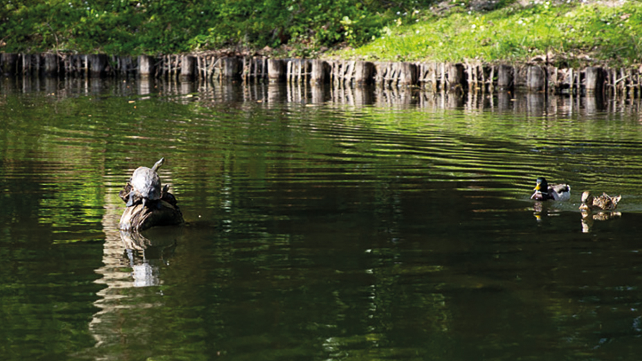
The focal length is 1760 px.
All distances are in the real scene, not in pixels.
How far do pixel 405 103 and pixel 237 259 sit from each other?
29317 mm

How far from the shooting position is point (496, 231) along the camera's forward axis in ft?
55.4

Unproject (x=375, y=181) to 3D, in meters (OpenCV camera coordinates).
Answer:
(0.68, 0.01, 22.18)

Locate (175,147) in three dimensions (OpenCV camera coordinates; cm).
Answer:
(-229, -52, 2788)

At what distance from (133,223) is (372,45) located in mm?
42024

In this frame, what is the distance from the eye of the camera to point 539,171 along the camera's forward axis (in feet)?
77.7

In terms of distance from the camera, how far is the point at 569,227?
1757 cm

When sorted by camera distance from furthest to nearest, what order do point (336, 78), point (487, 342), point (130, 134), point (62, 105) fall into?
point (336, 78) → point (62, 105) → point (130, 134) → point (487, 342)

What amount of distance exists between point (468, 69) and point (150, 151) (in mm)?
25674

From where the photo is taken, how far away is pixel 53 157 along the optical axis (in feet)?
84.2

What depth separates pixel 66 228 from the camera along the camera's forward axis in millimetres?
17181

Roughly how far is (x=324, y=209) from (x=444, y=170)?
17.0 feet

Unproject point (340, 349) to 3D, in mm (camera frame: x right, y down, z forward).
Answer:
(122, 1053, 10968)

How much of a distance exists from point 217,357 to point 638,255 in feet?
18.7

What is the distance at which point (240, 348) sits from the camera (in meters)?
11.0

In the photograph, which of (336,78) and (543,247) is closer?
(543,247)

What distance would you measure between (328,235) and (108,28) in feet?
167

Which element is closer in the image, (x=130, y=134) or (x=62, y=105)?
(x=130, y=134)

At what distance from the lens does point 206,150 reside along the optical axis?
27532 mm

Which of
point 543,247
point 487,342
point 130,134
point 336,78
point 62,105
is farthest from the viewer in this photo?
point 336,78

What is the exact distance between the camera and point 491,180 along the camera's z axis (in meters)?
22.2

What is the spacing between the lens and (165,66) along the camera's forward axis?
60.5 m

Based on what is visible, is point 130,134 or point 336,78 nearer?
point 130,134
